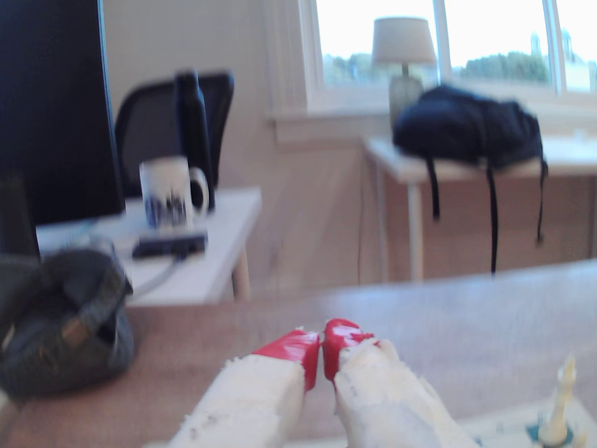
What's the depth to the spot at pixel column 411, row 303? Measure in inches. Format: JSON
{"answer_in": 21.6}
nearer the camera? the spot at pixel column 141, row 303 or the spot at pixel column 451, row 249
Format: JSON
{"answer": "spot at pixel column 141, row 303"}
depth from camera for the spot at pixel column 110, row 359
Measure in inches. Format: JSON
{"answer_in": 15.8}
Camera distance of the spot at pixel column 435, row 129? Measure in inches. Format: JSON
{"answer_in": 46.7}
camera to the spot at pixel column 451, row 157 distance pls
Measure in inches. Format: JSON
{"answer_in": 47.0}
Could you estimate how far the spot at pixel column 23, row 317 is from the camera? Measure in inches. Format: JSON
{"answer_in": 19.7}
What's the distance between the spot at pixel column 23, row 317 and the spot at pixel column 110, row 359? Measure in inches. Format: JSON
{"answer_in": 7.2}
